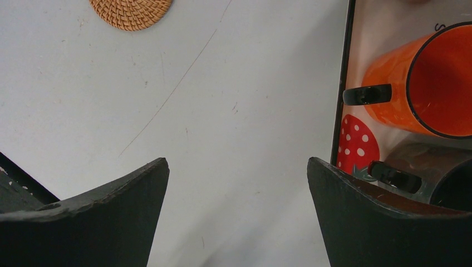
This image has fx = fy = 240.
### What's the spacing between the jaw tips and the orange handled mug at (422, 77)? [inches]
About 9.3 inches from the orange handled mug at (422, 77).

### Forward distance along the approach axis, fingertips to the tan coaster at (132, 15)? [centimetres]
18.8 centimetres from the fingertips.

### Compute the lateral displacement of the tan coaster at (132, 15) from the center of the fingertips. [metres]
0.118 metres left or so.

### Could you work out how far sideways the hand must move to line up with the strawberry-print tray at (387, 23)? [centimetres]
Around 16.0 centimetres right.

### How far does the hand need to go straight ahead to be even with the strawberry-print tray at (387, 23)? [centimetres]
It's 17.1 centimetres.

